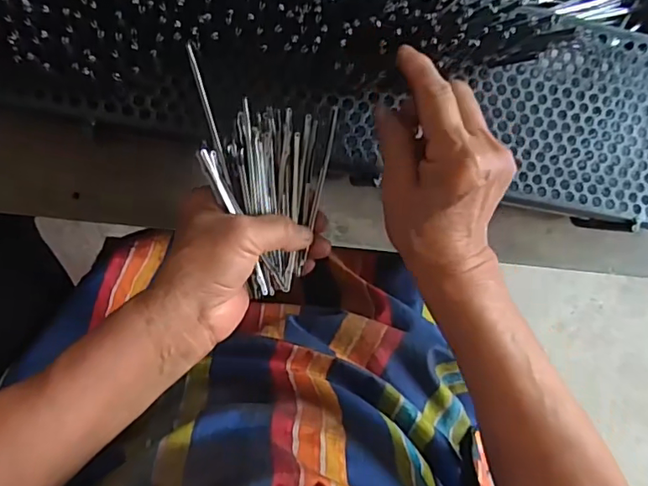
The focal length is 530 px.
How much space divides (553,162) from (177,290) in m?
0.312

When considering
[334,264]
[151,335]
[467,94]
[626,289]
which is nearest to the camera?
[151,335]

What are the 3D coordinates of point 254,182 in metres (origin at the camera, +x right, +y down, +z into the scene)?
(-0.045, -0.039, 0.333)

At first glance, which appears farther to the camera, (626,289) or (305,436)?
(626,289)

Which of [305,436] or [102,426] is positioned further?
[305,436]

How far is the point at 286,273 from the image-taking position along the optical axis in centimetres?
35.8

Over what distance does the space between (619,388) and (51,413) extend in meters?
1.202

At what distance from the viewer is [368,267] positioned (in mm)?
533

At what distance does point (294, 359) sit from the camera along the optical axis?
18.12 inches

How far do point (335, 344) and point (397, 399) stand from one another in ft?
0.235

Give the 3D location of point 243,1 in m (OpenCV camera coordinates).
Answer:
(-0.051, -0.150, 0.322)

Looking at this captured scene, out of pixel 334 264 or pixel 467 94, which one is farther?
pixel 334 264

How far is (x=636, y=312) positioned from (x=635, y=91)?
838mm

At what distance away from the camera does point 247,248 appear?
311mm

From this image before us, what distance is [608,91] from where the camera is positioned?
44.4cm

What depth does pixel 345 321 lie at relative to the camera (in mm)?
486

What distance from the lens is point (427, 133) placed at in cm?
31.3

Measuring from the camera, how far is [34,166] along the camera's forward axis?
41.5 cm

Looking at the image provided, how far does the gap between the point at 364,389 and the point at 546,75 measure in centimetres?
29.4

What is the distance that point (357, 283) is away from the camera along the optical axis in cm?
51.5

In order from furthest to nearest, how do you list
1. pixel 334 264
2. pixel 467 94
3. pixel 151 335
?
pixel 334 264 > pixel 467 94 > pixel 151 335

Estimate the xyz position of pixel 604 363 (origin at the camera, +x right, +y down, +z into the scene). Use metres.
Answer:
(0.580, 0.253, 1.167)

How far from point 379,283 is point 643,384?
943 millimetres
